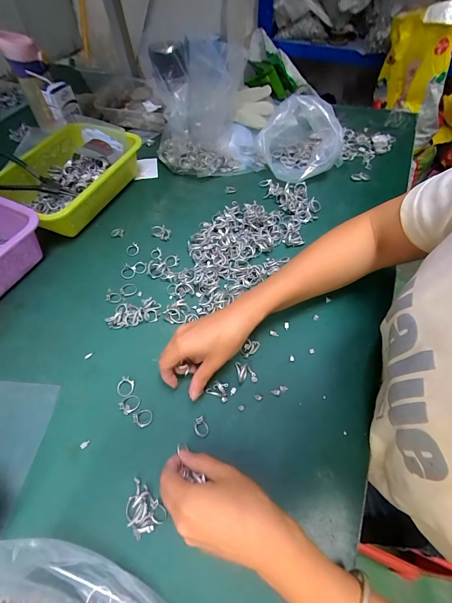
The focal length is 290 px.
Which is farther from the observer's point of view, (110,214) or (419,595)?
(419,595)

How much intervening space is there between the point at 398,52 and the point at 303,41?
0.48 m

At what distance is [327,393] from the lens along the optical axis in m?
0.36

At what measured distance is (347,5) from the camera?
1228 mm

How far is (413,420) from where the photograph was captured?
0.21 m

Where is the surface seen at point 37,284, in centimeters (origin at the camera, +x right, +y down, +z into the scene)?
(-31.6, -2.8, 48.3)

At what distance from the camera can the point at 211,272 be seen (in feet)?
1.47

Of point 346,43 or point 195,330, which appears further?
point 346,43

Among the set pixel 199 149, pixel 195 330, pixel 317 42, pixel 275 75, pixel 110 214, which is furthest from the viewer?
pixel 317 42

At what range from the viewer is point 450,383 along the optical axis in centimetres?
19.6

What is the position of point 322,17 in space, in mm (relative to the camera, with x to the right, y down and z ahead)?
(443, -1301, 1322)

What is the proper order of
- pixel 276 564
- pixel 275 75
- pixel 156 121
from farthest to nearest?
1. pixel 275 75
2. pixel 156 121
3. pixel 276 564

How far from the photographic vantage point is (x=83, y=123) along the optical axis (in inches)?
24.42

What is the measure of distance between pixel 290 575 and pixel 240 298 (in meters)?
0.24

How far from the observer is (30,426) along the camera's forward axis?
0.36 m

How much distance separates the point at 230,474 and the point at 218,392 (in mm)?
114

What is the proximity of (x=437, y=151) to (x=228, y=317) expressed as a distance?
5.590 feet

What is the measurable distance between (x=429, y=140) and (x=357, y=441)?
163.6 cm

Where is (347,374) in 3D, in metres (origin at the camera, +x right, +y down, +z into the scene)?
(0.158, 0.095, 0.373)

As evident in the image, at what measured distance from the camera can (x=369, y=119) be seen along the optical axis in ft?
2.30

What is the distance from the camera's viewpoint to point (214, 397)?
359mm

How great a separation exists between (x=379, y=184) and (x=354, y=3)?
122.0 cm

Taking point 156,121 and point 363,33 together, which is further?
point 363,33
